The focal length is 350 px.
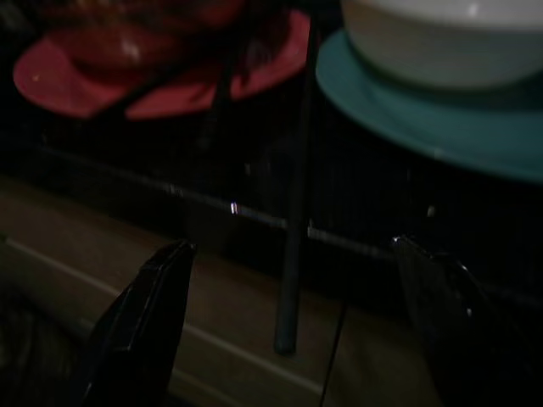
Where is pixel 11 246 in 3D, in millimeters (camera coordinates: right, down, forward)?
(-374, 60, 488)

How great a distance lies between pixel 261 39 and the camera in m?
0.261

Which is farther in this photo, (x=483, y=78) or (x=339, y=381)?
(x=339, y=381)

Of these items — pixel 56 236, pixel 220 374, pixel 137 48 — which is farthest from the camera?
pixel 220 374

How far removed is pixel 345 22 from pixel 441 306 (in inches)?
6.75

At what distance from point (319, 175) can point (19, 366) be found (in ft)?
2.535

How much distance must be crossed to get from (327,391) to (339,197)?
0.797 ft

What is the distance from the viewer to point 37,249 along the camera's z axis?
1.445 feet

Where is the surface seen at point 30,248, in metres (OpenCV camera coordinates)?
(-0.318, 0.058, 0.448)

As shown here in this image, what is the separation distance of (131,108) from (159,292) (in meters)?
0.148

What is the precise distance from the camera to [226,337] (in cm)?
35.5

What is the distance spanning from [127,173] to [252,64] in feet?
0.374

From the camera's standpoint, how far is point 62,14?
202 mm

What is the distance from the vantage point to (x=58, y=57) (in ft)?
0.853

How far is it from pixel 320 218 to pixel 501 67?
0.118 meters

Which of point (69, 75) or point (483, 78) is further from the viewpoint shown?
point (69, 75)

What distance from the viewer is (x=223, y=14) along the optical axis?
0.233m

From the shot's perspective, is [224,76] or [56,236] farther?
[56,236]

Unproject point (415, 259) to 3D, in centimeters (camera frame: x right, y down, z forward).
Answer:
(3.8, 1.5, 9.3)

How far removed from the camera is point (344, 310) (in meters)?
0.211

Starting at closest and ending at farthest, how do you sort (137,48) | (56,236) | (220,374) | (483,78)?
1. (483,78)
2. (137,48)
3. (56,236)
4. (220,374)

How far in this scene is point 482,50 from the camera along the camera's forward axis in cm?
15.8

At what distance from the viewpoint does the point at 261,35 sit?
0.265 m
